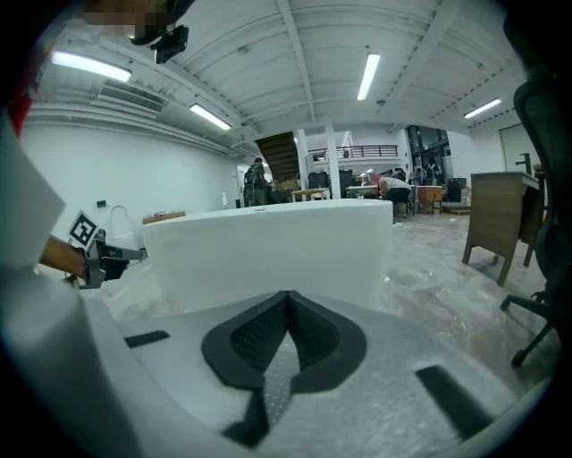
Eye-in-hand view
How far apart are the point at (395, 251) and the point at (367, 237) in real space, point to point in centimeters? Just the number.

125.8

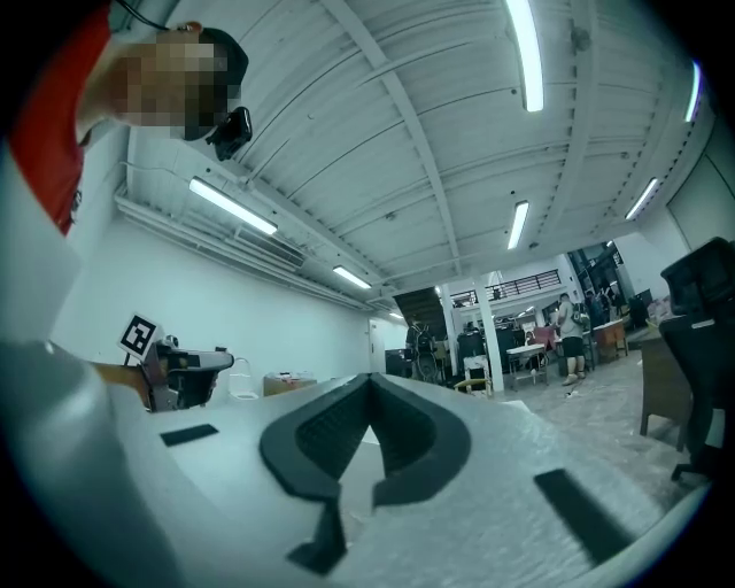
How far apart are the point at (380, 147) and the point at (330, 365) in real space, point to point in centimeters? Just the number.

441.4

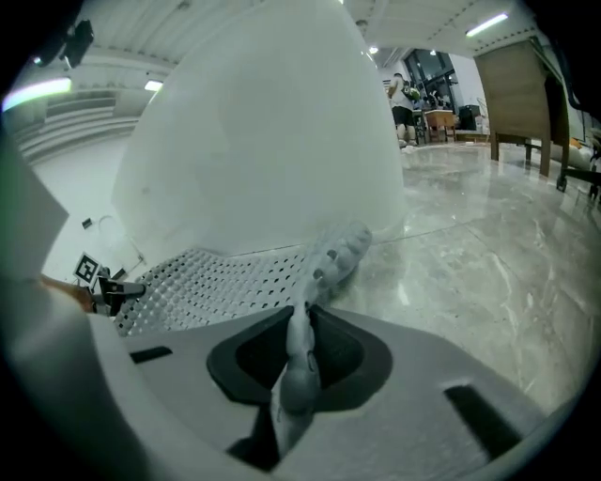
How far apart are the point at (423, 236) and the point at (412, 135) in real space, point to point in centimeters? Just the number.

355.1

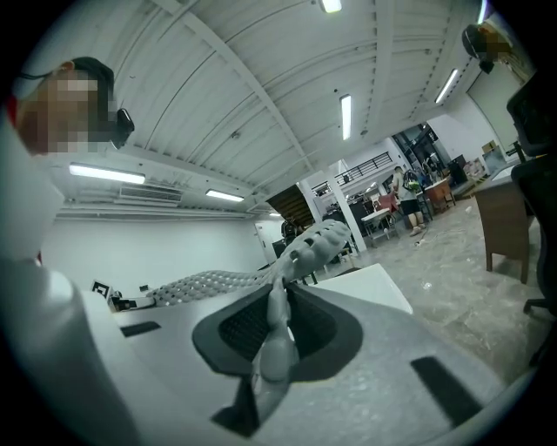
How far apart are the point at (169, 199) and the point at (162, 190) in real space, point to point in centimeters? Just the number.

28.4

